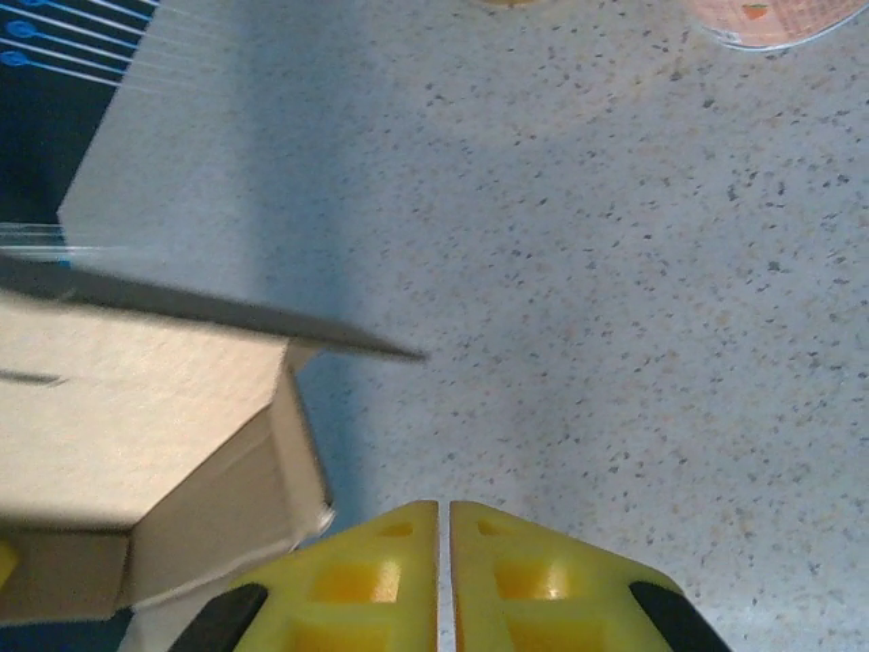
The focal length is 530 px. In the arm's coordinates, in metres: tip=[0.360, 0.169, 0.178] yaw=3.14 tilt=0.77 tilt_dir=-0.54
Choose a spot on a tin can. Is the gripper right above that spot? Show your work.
Tin can: pixel (740, 23)
Going straight down, the gripper lands at: (700, 384)
Offset right in the picture ≈ 0.014 m
Offset up in the picture ≈ 0.133 m
Picture right, in the arm's axes = (cos(yaw), sin(yaw)) = (cos(3.14), sin(3.14)) = (-1.000, 0.002)
Picture up, in the arm's axes = (-sin(yaw), cos(yaw)) = (-0.002, -1.000)
Move = offset right × picture right + offset up × picture up = 0.014 × (-1.000, 0.002) + 0.133 × (-0.002, -1.000) = (-0.014, -0.133) m
Goal = tip + move = (0.360, 0.169) + (-0.014, -0.133) = (0.346, 0.036) m
Length of the move = √((-0.014)² + (-0.133)²) = 0.134 m
Lined up (within 0.02 m)? 0.134 ≥ 0.02, so no
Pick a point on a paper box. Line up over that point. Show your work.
Paper box: pixel (160, 472)
Going straight down, the gripper lands at: (700, 384)
Offset right in the picture ≈ -0.138 m
Offset up in the picture ≈ -0.023 m
Picture right, in the arm's axes = (cos(yaw), sin(yaw)) = (cos(3.14), sin(3.14)) = (-1.000, 0.002)
Picture up, in the arm's axes = (-sin(yaw), cos(yaw)) = (-0.002, -1.000)
Move = offset right × picture right + offset up × picture up = -0.138 × (-1.000, 0.002) + (-0.023) × (-0.002, -1.000) = (0.138, 0.023) m
Goal = tip + move = (0.360, 0.169) + (0.138, 0.023) = (0.498, 0.192) m
Length of the move = √(0.138² + 0.023²) = 0.140 m
Already lined up (within 0.02 m)? 0.140 ≥ 0.02, so no
